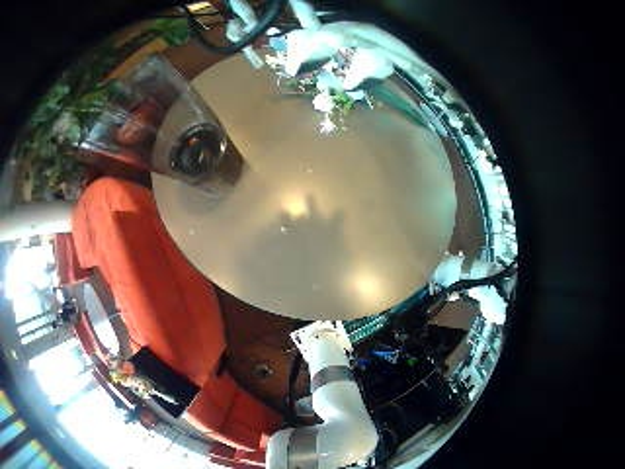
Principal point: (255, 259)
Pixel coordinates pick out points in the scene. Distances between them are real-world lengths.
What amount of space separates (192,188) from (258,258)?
0.704 ft

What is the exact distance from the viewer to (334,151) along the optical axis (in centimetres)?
22.3

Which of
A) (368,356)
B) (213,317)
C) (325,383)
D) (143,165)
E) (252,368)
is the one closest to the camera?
(143,165)

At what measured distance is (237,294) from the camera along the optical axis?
0.993ft

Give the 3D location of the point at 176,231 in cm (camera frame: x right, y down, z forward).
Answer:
(-18.2, -6.7, 31.3)

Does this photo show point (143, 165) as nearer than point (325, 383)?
Yes

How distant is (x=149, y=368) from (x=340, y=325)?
32.79 inches

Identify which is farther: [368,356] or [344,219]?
[368,356]

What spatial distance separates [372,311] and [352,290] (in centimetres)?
7.6

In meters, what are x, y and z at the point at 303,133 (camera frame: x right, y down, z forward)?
(0.099, -0.258, 0.229)

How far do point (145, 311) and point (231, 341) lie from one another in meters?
0.84

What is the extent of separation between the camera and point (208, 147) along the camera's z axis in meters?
0.17

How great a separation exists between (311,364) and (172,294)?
2.323 feet

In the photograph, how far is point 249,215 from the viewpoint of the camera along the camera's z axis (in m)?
0.28

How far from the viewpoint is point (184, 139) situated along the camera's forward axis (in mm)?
133

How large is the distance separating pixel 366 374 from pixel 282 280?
1.661ft

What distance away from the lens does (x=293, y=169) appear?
9.67 inches

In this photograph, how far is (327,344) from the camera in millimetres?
300

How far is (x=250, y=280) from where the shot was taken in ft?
0.96

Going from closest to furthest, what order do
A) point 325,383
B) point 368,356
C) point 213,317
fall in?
point 325,383 → point 368,356 → point 213,317

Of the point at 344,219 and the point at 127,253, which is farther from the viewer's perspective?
the point at 127,253

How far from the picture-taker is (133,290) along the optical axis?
0.54m

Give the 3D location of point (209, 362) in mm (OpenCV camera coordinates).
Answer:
(-308, 705, 853)
